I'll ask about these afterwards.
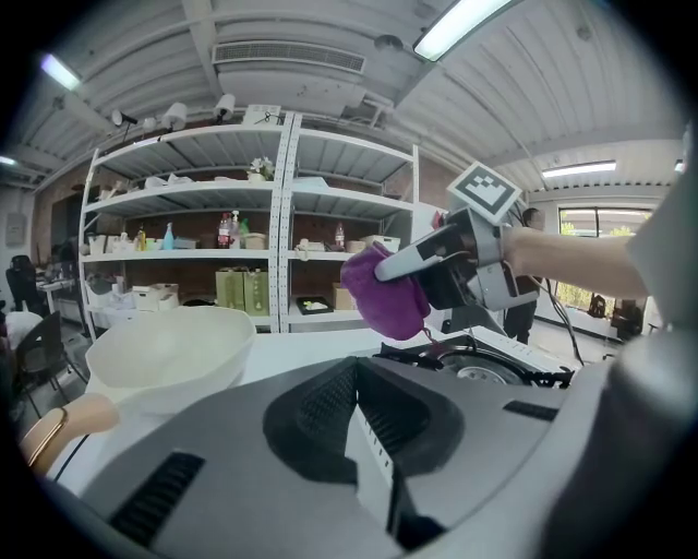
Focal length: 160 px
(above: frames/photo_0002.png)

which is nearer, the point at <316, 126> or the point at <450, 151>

Comparing the point at <316, 126> and the point at <450, 151>, the smaller distance from the camera belongs to the point at <316, 126>.

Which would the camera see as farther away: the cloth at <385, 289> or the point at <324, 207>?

Out of the cloth at <385, 289> and the point at <324, 207>, the one further from the camera is the point at <324, 207>.

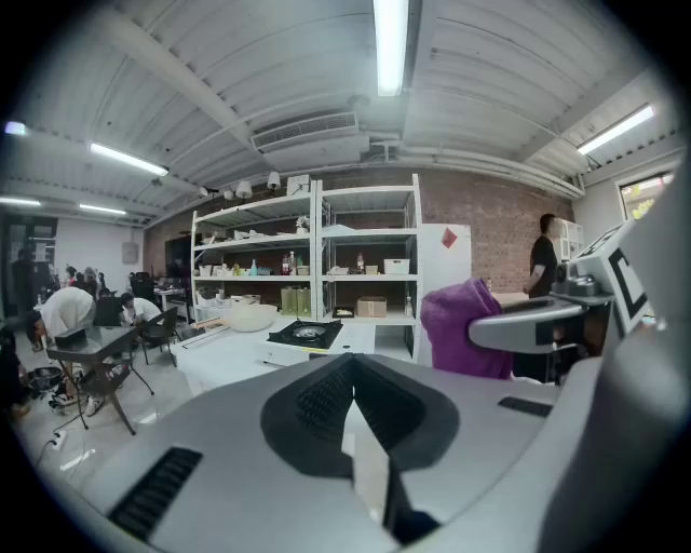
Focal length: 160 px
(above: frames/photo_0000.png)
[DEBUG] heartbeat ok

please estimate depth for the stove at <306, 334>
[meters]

Looking through the camera, the stove at <306, 334> is about 0.55 metres away.

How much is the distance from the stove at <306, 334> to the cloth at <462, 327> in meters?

A straight line from the stove at <306, 334> to the cloth at <462, 327> would be 0.51 metres long.

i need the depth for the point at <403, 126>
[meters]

Relative to the camera, the point at <403, 126> sits at a depth of 1.56 metres.

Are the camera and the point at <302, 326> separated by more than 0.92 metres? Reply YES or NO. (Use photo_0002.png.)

YES

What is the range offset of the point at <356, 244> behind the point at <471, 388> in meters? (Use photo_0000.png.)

The point at <356, 244> is farther from the camera than the point at <471, 388> by 2.09 metres.

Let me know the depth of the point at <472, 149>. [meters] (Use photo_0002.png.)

From the lens, the point at <472, 149> is about 1.89 metres away.

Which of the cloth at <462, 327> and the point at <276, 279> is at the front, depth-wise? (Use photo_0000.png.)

Of the point at <276, 279> and the cloth at <462, 327>, the one nearer the lens is the cloth at <462, 327>.

